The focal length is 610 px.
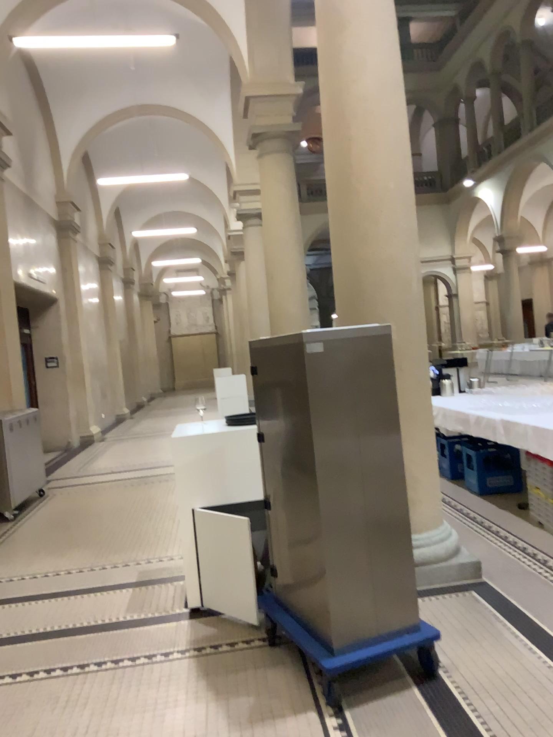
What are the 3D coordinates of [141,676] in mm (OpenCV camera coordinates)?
(-621, 1413, 2768)

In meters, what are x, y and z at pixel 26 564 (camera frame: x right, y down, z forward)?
(-1.93, 1.52, 4.66)

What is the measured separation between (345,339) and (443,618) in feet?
5.22

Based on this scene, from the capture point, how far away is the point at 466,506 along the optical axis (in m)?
4.75

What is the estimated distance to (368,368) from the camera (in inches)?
98.8

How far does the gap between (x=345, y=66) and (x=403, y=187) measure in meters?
0.78

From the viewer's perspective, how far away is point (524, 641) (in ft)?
9.12

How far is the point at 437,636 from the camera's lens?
285cm

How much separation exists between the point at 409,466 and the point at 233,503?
3.45 ft

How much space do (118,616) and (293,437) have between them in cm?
173

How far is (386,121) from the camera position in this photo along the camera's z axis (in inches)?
139

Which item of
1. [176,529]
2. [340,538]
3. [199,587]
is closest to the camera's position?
[340,538]

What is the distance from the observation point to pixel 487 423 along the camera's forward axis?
4.84 m

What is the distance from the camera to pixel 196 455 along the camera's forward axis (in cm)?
340

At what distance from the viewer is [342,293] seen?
3.61 metres

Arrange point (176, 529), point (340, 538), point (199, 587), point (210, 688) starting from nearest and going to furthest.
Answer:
point (340, 538)
point (210, 688)
point (199, 587)
point (176, 529)

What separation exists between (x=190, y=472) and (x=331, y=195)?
184 centimetres

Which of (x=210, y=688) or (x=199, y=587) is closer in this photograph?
(x=210, y=688)

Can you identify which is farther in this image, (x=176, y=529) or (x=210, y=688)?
(x=176, y=529)

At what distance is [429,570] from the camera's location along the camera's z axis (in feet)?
11.4

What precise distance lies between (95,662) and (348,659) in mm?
1305

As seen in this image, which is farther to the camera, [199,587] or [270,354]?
[199,587]

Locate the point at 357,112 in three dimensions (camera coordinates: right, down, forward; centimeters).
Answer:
(46, -148, 355)
